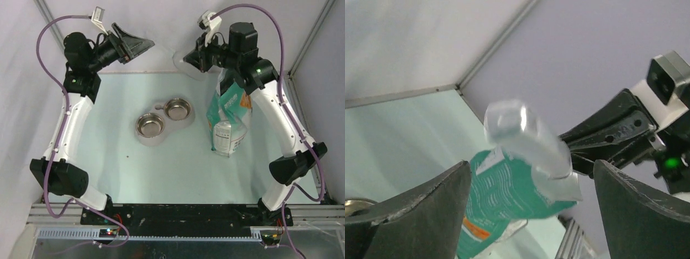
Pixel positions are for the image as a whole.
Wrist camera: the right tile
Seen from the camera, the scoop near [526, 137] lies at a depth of 0.136 m.
